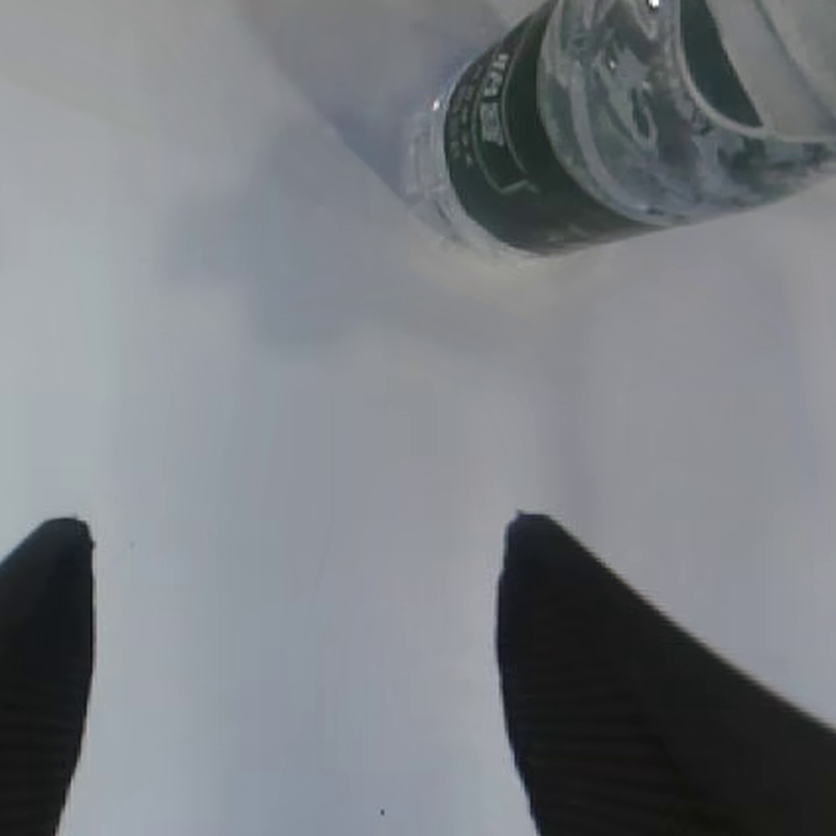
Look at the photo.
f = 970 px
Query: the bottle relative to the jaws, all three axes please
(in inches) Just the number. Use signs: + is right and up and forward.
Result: [2.8, 2.2, 2.6]
